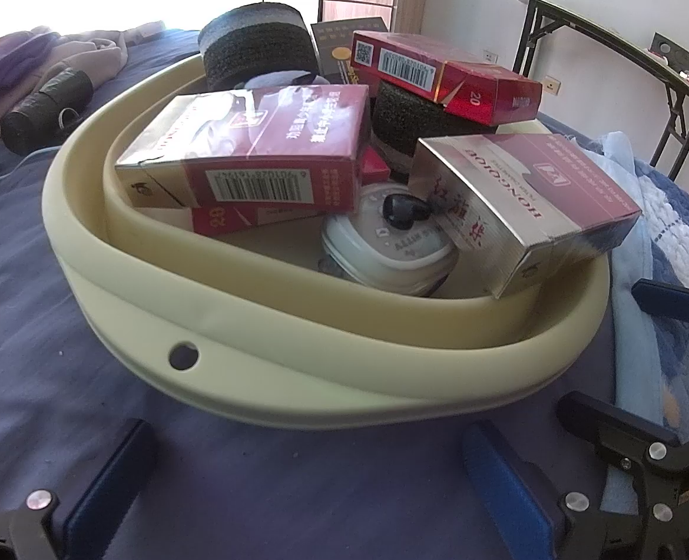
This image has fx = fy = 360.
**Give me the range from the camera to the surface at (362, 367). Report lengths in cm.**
approx. 6.5cm

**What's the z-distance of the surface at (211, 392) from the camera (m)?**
approx. 0.061m

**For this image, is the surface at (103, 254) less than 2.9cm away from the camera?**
no

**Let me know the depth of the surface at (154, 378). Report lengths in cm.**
approx. 6.3cm

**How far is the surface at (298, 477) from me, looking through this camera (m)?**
approx. 0.087m

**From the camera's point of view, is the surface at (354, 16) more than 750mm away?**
yes

